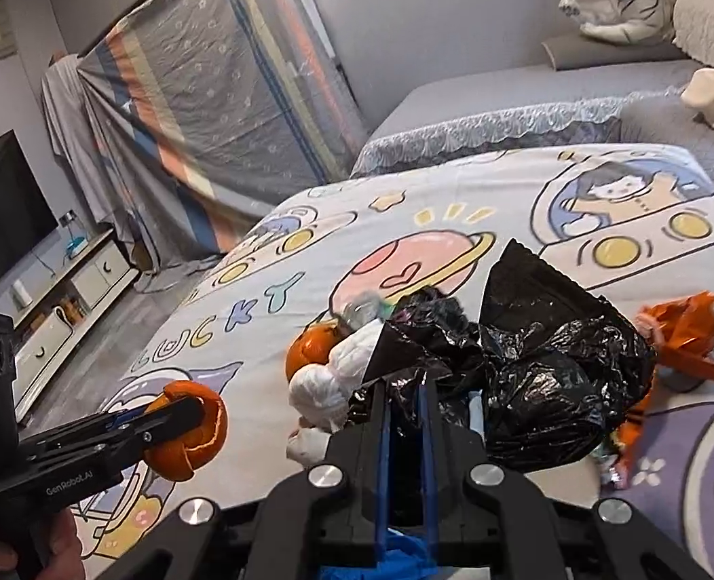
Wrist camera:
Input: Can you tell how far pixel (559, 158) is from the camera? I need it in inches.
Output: 19.7 inches.
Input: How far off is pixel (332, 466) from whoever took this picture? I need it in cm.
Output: Roughly 8.3 centimeters.
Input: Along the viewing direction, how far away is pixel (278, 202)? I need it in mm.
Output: Depth: 2215 millimeters.
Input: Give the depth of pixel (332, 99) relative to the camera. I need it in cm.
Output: The depth is 185.6 centimeters.
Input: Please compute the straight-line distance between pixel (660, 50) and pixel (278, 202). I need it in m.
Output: roughly 2.132 meters
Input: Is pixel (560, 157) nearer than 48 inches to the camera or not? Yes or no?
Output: Yes.
